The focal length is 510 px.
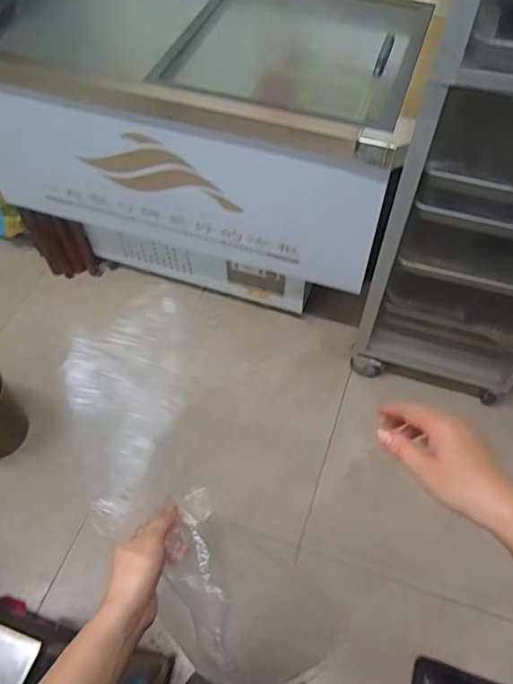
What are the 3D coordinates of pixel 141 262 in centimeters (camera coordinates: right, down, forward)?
(-40.9, -28.4, 185.9)

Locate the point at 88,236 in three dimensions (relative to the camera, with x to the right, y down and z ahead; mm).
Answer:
(-586, -369, 1828)

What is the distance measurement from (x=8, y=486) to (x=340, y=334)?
3.785 ft

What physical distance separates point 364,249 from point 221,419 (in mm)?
630

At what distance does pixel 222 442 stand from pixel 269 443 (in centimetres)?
13.9

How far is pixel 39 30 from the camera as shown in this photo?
1.49 meters

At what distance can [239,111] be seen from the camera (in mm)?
1094

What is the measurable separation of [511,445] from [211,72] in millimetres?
1458

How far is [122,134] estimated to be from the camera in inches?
50.89

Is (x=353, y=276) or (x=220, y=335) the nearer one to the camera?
(x=353, y=276)

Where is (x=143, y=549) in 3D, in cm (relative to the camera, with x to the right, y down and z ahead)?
(-10.5, 19.6, 48.5)

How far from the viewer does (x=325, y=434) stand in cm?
157.2

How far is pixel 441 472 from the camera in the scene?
1.337 feet

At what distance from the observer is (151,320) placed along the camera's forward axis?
1.468 ft

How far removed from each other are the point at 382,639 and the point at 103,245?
1500 millimetres

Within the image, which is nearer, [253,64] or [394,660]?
[394,660]

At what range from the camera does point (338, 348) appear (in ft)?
5.73

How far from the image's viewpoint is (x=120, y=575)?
0.46 m

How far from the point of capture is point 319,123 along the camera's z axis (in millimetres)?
1063

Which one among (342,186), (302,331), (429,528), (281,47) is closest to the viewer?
(342,186)

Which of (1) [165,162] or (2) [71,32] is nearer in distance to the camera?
(1) [165,162]

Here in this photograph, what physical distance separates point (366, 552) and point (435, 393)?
1.863 feet

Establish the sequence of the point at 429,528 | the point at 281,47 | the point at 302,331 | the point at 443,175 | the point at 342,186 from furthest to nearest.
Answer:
the point at 302,331 > the point at 281,47 > the point at 429,528 > the point at 342,186 > the point at 443,175
